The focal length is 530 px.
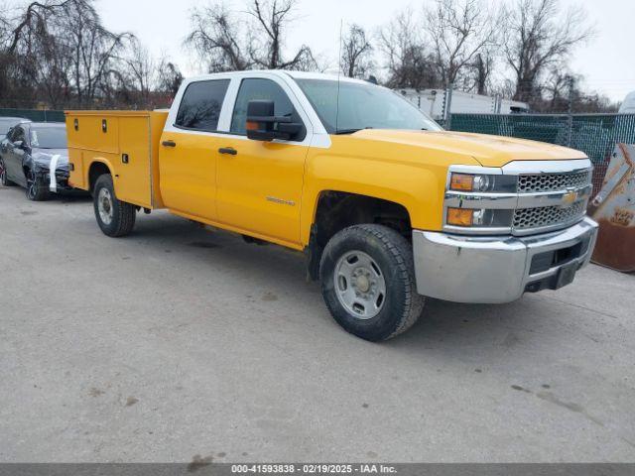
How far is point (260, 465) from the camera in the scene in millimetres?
2678

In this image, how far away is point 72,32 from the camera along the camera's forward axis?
1105 inches

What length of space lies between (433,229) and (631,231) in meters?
4.05

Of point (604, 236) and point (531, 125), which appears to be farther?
point (531, 125)

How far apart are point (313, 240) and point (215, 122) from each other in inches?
69.8

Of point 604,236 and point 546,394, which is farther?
point 604,236

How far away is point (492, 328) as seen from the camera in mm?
4512

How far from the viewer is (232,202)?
16.7 ft

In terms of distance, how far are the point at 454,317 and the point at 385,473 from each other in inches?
90.7

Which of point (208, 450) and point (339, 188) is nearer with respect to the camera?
point (208, 450)

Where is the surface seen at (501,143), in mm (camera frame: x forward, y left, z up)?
(4008, -1383, 712)

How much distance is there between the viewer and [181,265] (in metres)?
6.11

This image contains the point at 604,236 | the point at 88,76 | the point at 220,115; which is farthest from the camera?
the point at 88,76

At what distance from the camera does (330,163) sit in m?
4.14

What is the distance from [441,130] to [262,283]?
2338mm

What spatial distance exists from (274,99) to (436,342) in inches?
99.7

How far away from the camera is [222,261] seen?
20.7ft

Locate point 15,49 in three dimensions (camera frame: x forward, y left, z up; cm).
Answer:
(2791, 1581, 989)

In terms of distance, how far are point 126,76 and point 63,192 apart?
79.1 ft

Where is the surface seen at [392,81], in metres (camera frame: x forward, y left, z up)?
(41.00, -5.76, 12.02)

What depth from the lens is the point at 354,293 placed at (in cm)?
421

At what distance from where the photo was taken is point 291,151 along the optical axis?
14.7 feet

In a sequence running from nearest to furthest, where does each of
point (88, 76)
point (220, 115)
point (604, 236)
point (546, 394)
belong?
point (546, 394), point (220, 115), point (604, 236), point (88, 76)
